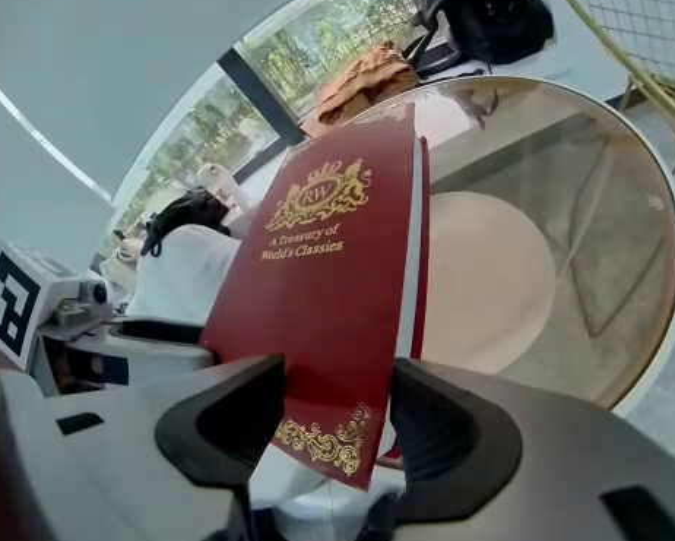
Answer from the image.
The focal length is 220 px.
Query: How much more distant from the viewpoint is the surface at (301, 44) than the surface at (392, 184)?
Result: about 48.5 centimetres
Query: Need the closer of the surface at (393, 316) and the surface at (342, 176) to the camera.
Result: the surface at (393, 316)
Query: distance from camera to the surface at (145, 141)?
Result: about 57.8 centimetres
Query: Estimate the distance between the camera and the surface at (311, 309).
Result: about 12.5 centimetres
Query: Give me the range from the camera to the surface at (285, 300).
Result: about 13.5 centimetres
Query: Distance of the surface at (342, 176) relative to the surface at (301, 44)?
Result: about 95.9 centimetres
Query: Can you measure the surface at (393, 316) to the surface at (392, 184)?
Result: about 7.8 centimetres
